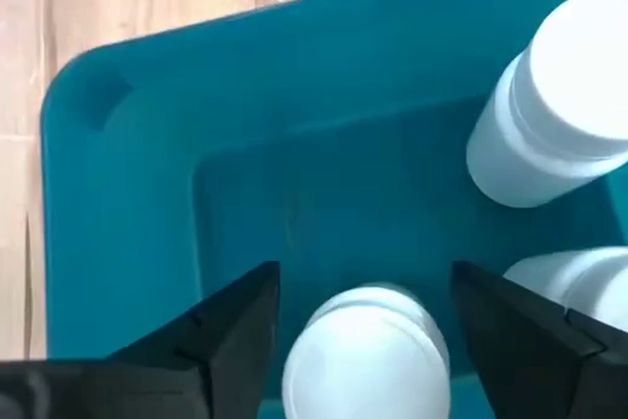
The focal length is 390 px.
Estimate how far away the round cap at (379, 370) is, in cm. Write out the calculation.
Actual size ≈ 3.5 cm
Opposite edges: (285, 370), (446, 370)
Size in the image = 446 − 285 = 161 px
Distance from the camera = focal length × actual size ÷ size in the image = 390 × 3.5 ÷ 161 = 8.5 cm
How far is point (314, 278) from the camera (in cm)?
16.4
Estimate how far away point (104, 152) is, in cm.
13.0
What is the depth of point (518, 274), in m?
0.133
